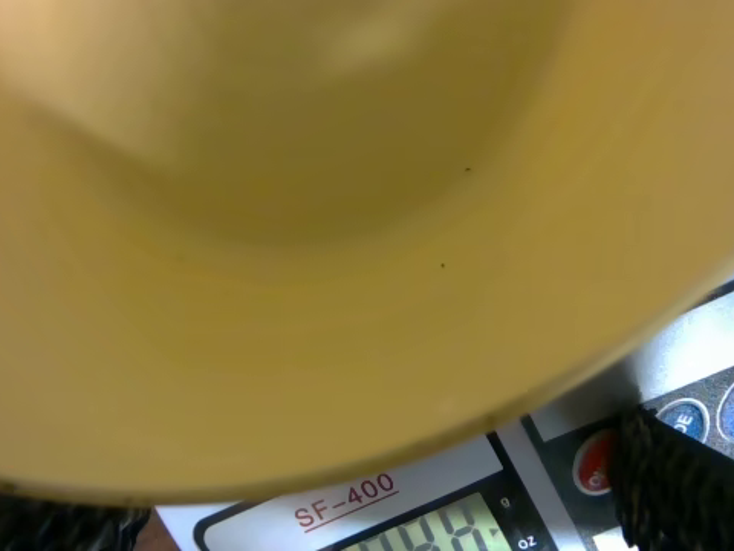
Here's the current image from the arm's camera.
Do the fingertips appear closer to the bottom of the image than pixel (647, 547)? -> No.
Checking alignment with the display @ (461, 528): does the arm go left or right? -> To bring the tool in line with the display @ (461, 528), nudge it right.
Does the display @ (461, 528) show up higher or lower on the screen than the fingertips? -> In the photo, the display @ (461, 528) appears lower than the fingertips.
